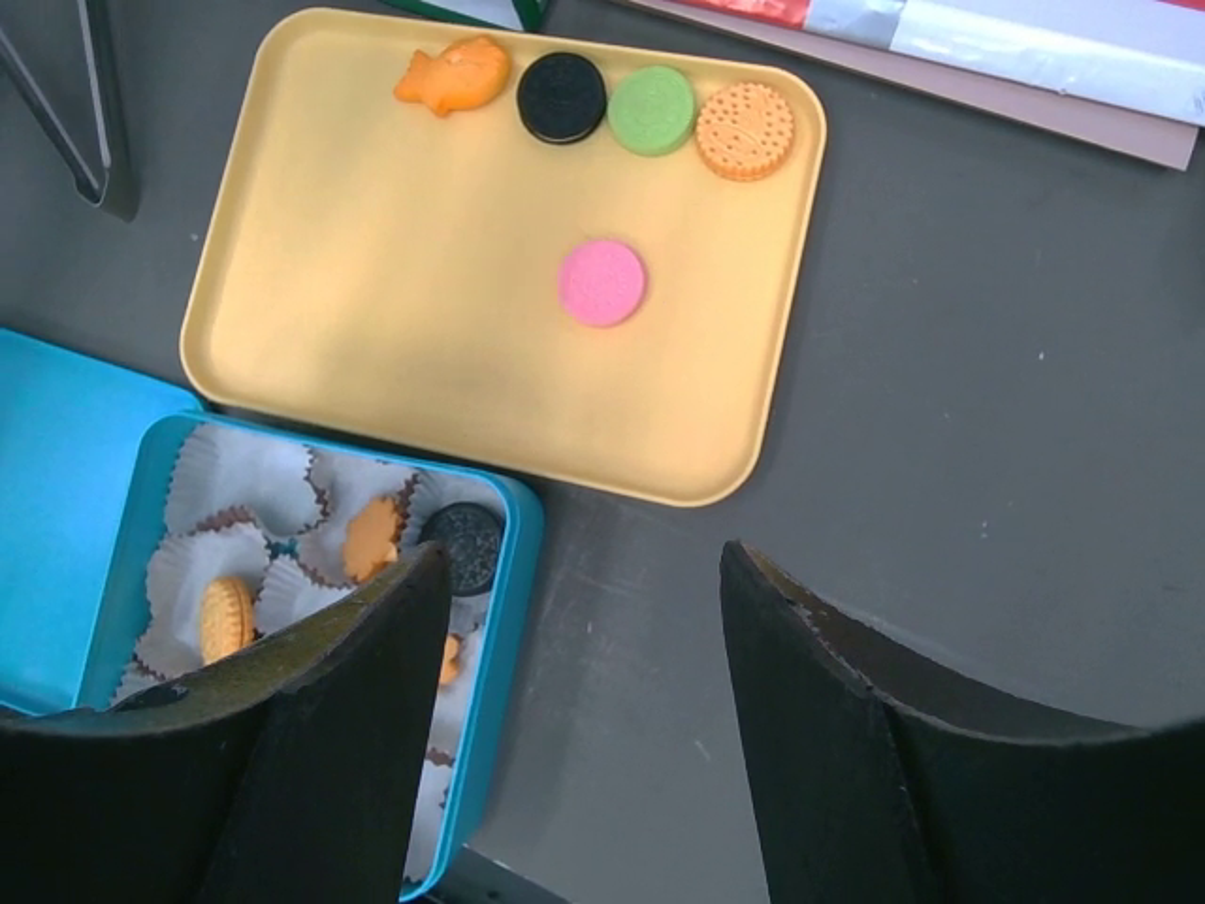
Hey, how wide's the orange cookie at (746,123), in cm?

About 4.8 cm, judging by the image.

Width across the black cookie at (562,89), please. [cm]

It's about 4.5 cm across.

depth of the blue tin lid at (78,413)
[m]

0.408 m or so.

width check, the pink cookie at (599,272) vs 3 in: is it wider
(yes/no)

no

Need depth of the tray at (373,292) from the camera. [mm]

About 390 mm.

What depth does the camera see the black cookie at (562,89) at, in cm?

I'd estimate 37.6 cm.

